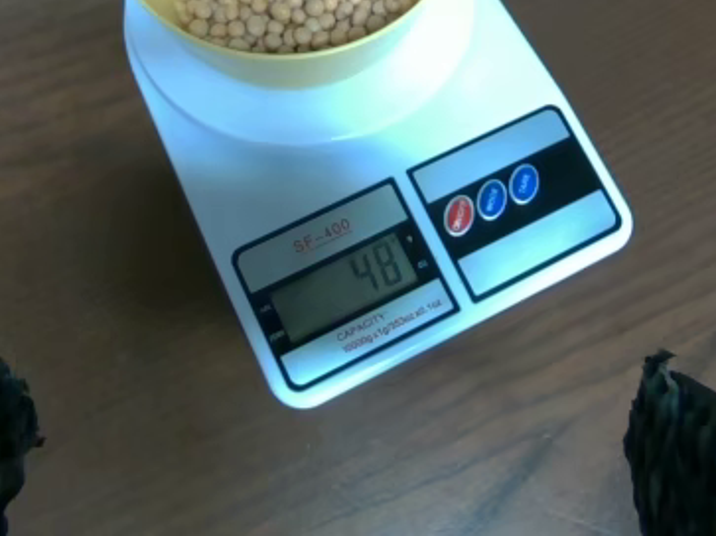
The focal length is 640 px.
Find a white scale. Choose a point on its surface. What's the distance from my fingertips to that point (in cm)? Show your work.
Where the fingertips would meet: at (330, 408), depth ~ 9.5 cm
White scale: at (196, 162), depth ~ 24.3 cm
Ahead = object depth - fingertip depth = 24.3 - 9.5 = 14.8 cm
Right of the fingertips ~ -5.2 cm
Down from the fingertips ~ -4.1 cm
Total distance = sqrt(ahead**2 + right**2 + down**2) = sqrt(14.8**2 + (-5.2)**2 + (-4.1)**2) = 16.2 cm
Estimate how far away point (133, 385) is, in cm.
23.8
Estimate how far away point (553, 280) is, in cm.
23.9
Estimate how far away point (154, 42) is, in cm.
24.5
